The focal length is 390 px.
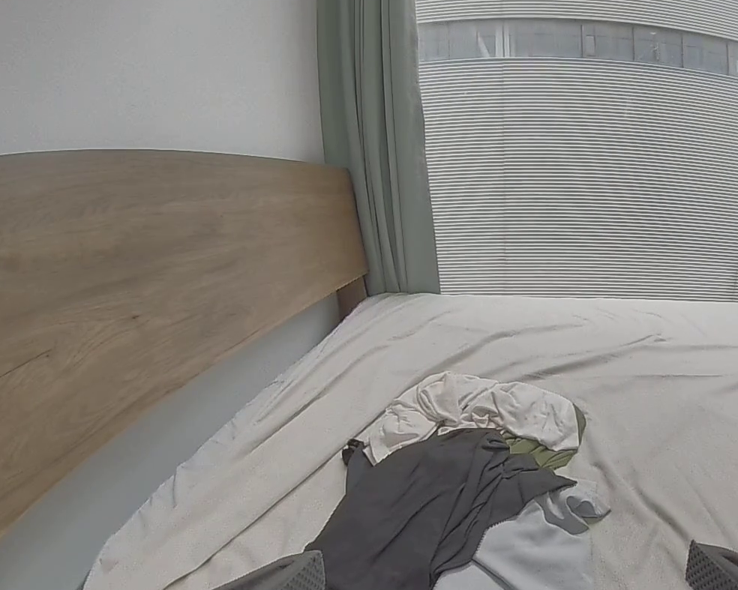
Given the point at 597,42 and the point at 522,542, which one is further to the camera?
the point at 597,42

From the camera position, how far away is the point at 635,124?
46.30 inches

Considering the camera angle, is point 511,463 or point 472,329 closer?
point 511,463

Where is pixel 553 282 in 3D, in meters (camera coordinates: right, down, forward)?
(0.695, -0.065, 1.380)

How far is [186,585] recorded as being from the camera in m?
0.36

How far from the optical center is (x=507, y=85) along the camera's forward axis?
4.318ft

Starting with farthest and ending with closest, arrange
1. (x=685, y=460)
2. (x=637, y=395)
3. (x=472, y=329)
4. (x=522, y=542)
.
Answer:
(x=472, y=329) > (x=637, y=395) > (x=685, y=460) > (x=522, y=542)

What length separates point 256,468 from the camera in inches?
21.88

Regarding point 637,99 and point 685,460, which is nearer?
point 685,460

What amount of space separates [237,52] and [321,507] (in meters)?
1.04

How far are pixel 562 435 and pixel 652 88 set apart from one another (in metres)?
1.40

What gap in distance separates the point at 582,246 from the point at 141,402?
1415mm

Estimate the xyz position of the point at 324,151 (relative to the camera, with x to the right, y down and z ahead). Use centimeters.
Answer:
(-17.3, -50.8, 142.0)

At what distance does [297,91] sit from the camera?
123.8 cm

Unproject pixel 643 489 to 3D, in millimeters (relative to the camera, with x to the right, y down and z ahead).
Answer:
(338, 245, 368)

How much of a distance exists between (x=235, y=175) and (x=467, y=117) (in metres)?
0.92

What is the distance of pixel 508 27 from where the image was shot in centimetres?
127.0

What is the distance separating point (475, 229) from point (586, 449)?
1099 millimetres

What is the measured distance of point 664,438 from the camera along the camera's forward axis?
446 millimetres

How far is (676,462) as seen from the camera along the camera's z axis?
0.39 meters

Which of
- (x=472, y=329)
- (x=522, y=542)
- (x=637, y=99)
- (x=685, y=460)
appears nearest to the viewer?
(x=522, y=542)

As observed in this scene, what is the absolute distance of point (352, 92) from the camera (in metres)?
1.34

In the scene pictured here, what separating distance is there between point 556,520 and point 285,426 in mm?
471
